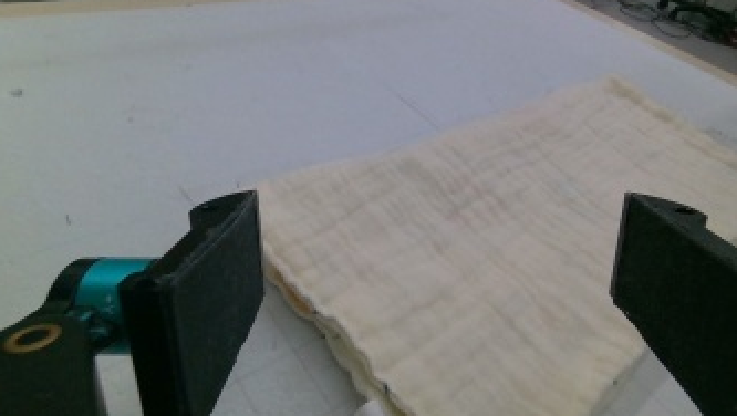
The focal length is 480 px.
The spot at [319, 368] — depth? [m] Its depth is about 0.160m.
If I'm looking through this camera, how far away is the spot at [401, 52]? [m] About 0.354m from the camera.
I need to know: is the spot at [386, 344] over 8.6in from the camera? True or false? false
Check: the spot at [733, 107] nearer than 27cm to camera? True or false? false
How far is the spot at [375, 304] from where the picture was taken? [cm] Approximately 17.6cm.
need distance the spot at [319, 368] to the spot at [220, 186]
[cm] That's roughly 9.8cm.
